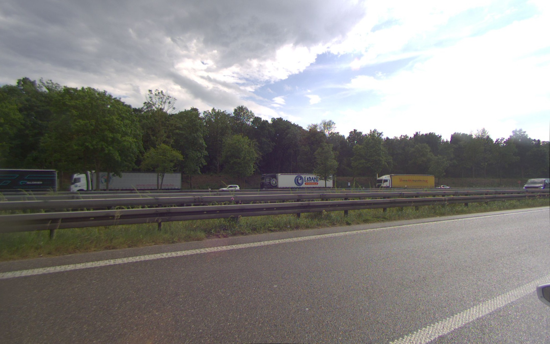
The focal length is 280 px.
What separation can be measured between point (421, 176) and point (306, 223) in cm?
7535

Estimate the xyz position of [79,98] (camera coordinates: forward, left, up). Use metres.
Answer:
(32.31, 22.62, 8.35)

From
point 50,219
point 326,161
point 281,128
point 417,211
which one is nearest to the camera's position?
point 50,219

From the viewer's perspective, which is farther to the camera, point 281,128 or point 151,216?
point 281,128

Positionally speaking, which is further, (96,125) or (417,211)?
(96,125)

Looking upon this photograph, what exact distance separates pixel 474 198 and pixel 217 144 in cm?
6510

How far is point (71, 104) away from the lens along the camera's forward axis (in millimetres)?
31095

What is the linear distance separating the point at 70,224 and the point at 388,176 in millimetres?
72334

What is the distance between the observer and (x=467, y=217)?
33.6 ft

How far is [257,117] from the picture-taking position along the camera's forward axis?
76280 millimetres

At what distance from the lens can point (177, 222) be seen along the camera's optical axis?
23.6 ft

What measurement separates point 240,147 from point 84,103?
18933mm

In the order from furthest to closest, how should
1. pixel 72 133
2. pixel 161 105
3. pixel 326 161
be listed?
pixel 326 161 → pixel 161 105 → pixel 72 133

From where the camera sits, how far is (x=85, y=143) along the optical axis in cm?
3041

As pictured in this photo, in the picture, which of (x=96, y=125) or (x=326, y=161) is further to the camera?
(x=326, y=161)

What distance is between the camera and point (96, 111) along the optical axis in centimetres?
3141

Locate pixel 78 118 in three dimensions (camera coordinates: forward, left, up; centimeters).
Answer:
(2912, 2049, 549)

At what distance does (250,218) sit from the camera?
25.8 feet

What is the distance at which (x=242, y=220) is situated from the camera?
304 inches

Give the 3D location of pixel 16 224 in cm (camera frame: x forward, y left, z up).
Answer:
(510, 471, -88)

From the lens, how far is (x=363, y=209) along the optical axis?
397 inches

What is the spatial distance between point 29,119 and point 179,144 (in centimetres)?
2582

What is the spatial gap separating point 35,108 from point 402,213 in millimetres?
60239
